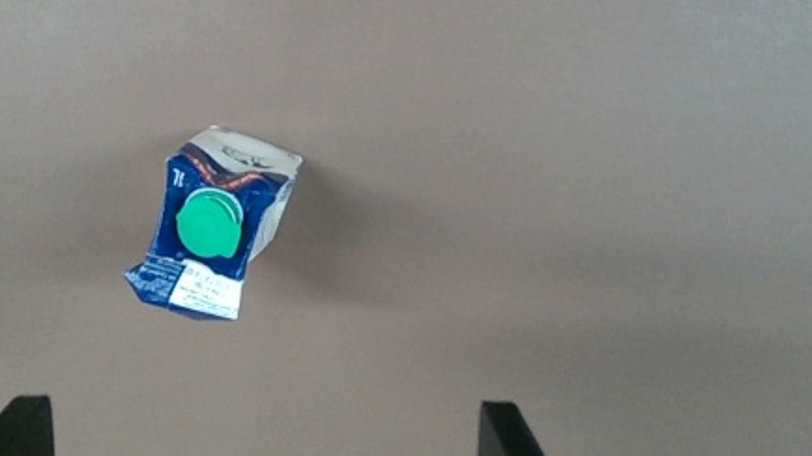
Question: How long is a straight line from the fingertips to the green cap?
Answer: 0.21 metres

